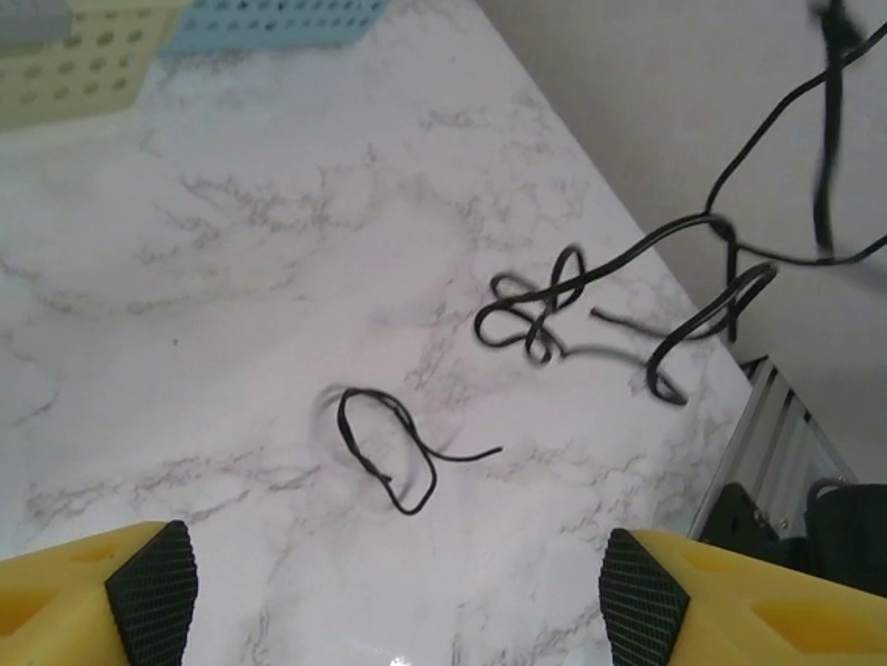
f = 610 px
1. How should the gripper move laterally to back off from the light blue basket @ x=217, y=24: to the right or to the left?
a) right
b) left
a)
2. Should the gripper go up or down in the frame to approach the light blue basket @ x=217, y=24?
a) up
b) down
a)
